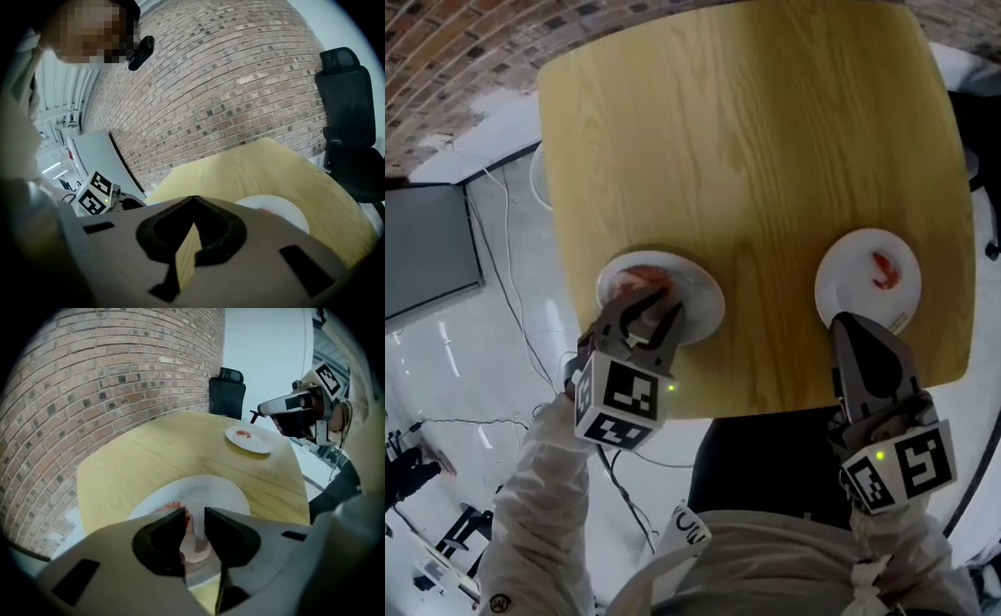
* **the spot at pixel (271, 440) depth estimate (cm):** 25.3
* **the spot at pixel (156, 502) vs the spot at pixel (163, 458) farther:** spot at pixel (163, 458)
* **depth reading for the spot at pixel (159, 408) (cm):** 57.8
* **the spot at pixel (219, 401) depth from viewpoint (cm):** 95.1
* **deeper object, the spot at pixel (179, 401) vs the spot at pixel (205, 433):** spot at pixel (179, 401)
